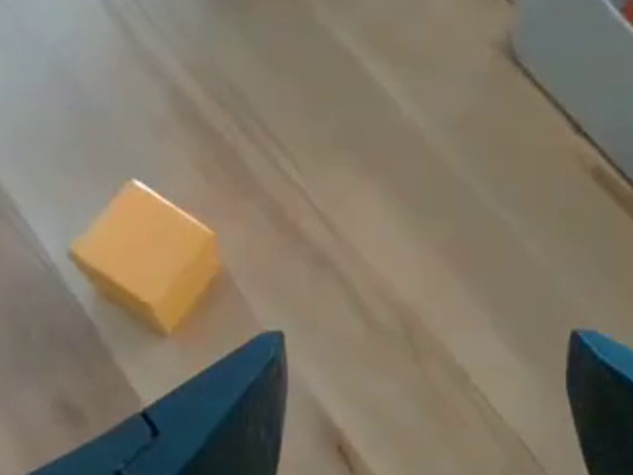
Is the loose orange block @ [146, 255] left or right of the robot hand? Format: JSON
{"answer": "left"}

If we only count the gripper's forward direction, how far is the loose orange block @ [146, 255] from the fingertips? Answer in cm. Format: JSON
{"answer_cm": 7.6}

